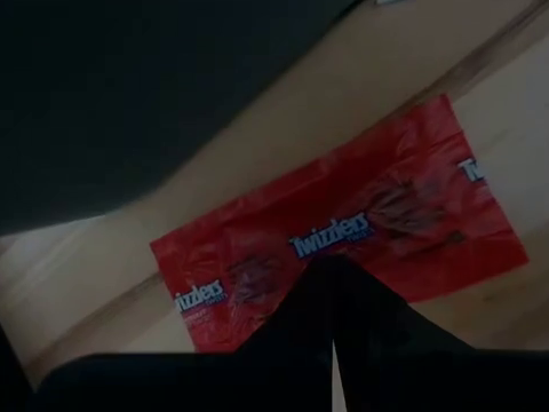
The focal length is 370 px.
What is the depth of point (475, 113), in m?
0.111
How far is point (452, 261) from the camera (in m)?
0.112
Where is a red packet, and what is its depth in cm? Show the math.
Position in the image: (388, 204)
Edges: (187, 321), (482, 178)
Size in the image = sqrt((482 - 187)^2 + (321 - 178)^2) = 328 px
Actual size: about 11.1 cm
Distance from the camera = focal length * actual size / size in the image = 370 * 11.1 / 328 = 12.5 cm
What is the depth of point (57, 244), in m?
0.157
